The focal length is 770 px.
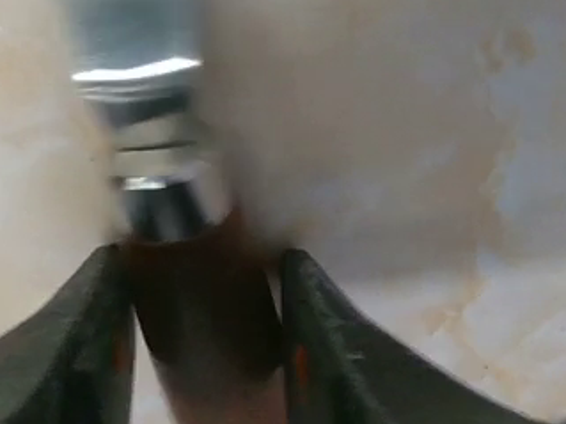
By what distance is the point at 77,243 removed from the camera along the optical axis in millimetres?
146

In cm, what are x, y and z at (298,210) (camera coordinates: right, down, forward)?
(0.3, 0.0, 14.3)

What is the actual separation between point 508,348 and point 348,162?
0.064m

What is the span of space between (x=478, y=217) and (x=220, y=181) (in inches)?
1.94

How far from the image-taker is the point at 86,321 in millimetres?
104

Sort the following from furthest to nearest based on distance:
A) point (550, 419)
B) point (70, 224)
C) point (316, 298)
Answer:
1. point (550, 419)
2. point (70, 224)
3. point (316, 298)

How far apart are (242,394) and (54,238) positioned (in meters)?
0.047

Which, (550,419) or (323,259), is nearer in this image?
(323,259)

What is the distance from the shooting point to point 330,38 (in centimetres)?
12.0

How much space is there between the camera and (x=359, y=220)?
0.476 ft

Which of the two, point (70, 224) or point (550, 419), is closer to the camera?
point (70, 224)

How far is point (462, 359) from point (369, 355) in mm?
85

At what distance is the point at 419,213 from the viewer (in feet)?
0.474

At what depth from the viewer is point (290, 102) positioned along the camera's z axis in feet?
0.416

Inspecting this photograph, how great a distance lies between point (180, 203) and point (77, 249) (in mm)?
32

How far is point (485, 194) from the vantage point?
0.142 meters

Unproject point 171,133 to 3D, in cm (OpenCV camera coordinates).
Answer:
(-1.8, -1.3, 12.4)

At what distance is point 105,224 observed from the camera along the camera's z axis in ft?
0.469

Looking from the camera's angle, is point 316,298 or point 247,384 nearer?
point 316,298

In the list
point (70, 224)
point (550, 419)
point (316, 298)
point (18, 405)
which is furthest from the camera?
point (550, 419)

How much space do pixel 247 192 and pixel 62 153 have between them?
0.034 meters

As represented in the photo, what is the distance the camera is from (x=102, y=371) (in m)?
0.110

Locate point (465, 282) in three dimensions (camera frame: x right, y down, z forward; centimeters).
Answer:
(3.6, 1.4, 15.7)
